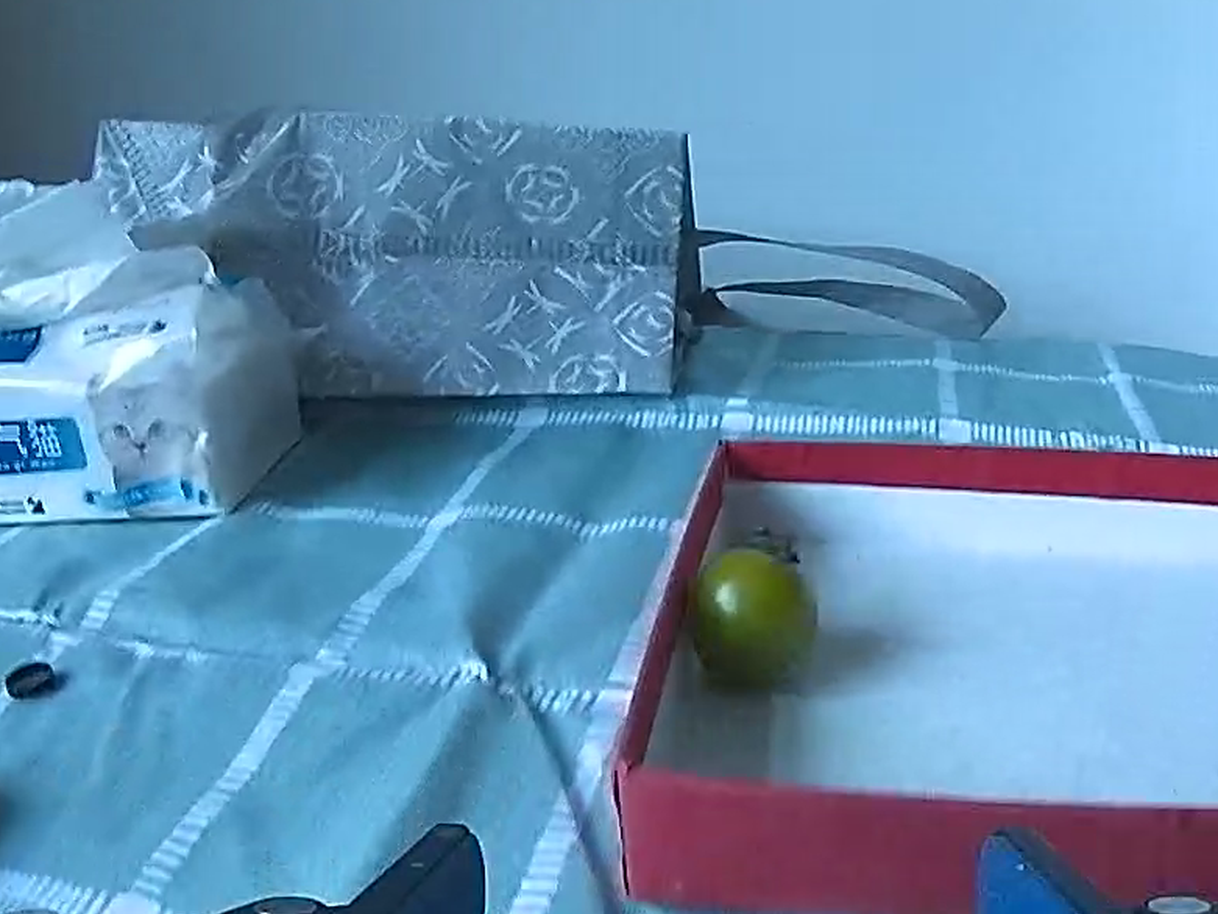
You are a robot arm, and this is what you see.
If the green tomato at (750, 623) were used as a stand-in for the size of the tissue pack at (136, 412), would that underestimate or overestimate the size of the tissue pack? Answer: Underestimate
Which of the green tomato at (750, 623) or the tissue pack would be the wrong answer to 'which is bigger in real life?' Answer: The green tomato
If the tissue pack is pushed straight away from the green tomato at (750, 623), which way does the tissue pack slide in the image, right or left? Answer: Left
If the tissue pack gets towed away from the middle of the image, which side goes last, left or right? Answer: Right
